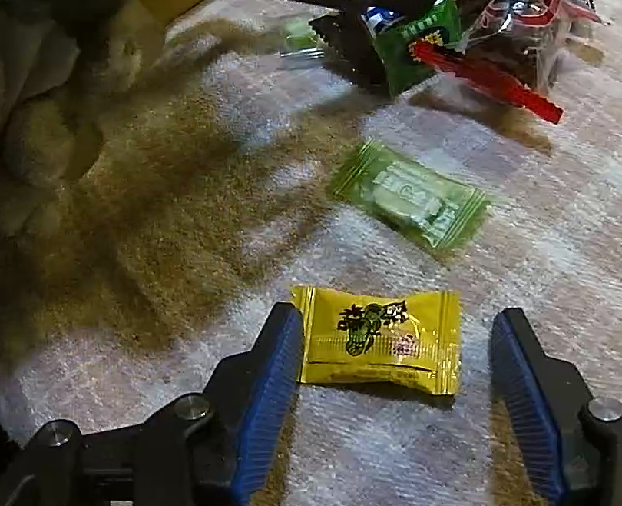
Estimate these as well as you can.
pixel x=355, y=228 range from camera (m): 0.14
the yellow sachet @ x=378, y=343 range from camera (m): 0.12
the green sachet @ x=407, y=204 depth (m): 0.14
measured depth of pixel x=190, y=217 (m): 0.16
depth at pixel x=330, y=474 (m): 0.11
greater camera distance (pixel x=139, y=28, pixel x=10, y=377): pixel x=10, y=377
